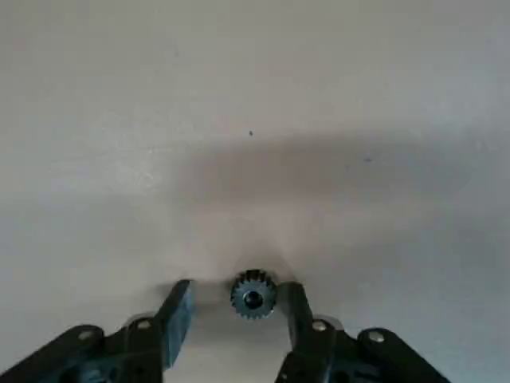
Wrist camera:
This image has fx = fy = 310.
[request] is the small dark toothed gear at column 253, row 289 thinner than 0.9 centimeters across
Return a boolean.
[reply] False
[request] Along the viewing direction, how far away is the small dark toothed gear at column 253, row 289?
[reply] 14.5 centimeters
